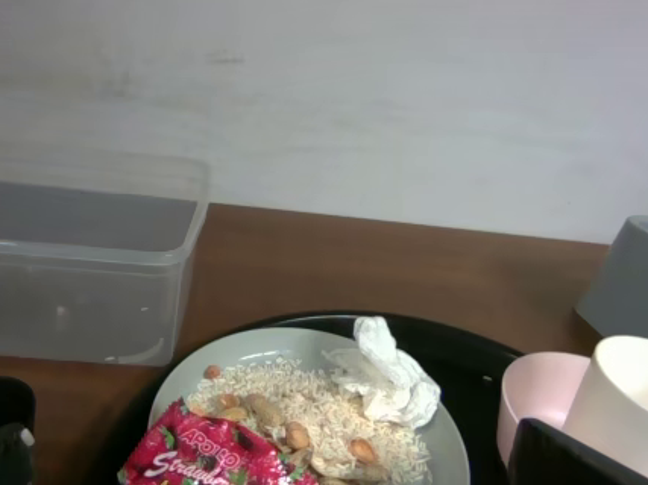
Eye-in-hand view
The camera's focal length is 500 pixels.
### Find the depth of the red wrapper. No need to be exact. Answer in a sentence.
The distance from the camera to the red wrapper comes out to 24 centimeters.

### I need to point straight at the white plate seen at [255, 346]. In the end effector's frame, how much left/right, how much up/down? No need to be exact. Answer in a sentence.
To line the gripper up with the white plate seen at [255, 346] in its own frame, it should move 1 centimeter to the left and 13 centimeters down.

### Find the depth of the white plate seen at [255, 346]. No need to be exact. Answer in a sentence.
The distance from the camera to the white plate comes out to 36 centimeters.

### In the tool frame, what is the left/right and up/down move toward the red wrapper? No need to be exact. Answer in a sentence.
In the plane at right angles to the fingers, the tool must move to align with the red wrapper by 3 centimeters to the left and 12 centimeters down.

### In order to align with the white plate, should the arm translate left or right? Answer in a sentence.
To grasp the white plate, the jaws have to slide left.

